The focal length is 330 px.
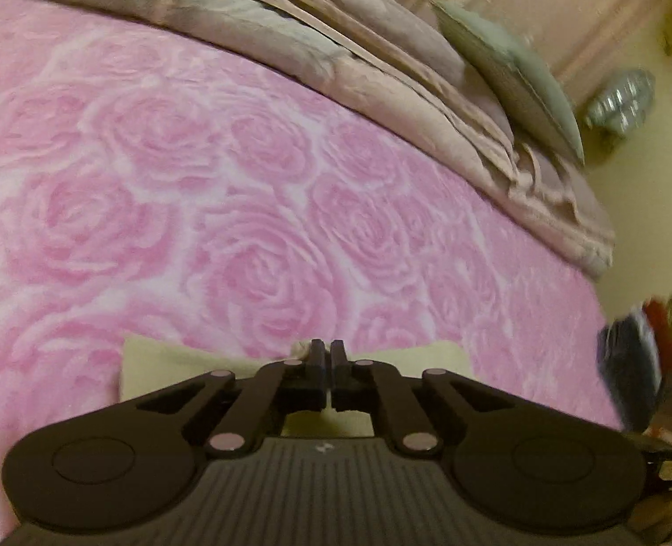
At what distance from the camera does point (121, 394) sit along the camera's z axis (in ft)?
0.402

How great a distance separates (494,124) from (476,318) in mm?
381

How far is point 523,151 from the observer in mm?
577

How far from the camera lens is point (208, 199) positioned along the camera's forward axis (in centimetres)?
22.8

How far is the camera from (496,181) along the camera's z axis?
0.562 metres

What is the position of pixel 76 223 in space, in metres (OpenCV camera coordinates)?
(-0.160, -0.031, 0.156)

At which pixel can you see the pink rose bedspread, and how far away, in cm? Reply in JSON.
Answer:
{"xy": [251, 198], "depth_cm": 25.4}

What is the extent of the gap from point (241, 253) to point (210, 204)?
1.83 inches

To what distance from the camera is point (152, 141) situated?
22.4 centimetres

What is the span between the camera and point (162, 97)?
25.5 centimetres

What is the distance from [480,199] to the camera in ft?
1.886

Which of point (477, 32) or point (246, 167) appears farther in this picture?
point (477, 32)

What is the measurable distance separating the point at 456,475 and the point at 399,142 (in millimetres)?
507

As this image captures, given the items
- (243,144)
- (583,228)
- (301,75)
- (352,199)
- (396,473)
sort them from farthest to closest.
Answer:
(583,228)
(301,75)
(352,199)
(243,144)
(396,473)

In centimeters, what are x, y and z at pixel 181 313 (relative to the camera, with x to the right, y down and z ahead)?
(-8.9, 2.4, 17.4)

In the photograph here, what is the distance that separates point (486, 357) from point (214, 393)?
0.317 meters

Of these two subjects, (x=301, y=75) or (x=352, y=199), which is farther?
(x=301, y=75)

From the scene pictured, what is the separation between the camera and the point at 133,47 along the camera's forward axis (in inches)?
10.53
